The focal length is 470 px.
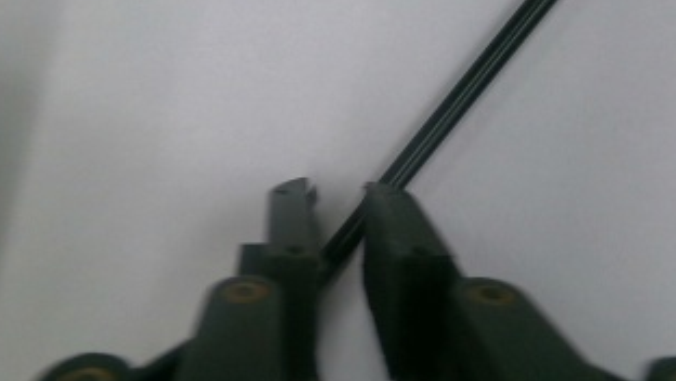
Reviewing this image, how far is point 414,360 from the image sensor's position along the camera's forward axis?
7.8cm

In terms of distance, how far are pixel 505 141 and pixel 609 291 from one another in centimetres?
4.4

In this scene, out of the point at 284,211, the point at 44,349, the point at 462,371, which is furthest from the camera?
the point at 44,349

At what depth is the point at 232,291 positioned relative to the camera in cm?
7.1

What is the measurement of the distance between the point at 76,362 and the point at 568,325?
0.110 m

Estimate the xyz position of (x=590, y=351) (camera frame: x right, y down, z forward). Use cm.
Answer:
(6.1, 3.9, 11.9)

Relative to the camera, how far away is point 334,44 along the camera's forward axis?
0.117 m

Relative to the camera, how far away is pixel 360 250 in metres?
0.108

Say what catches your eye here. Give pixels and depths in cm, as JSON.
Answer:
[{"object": "stick", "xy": [469, 76], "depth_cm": 11.7}]

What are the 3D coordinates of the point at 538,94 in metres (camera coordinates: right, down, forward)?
(0.047, -0.023, 0.119)

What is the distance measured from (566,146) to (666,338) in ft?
0.172

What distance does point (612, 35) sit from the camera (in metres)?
0.120

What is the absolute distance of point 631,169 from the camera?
0.393ft

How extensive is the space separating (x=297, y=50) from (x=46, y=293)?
8.9 cm

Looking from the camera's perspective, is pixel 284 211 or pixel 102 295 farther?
pixel 102 295

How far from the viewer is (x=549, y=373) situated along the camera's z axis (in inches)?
2.23

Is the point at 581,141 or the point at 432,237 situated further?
the point at 581,141

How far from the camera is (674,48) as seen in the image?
12.1cm
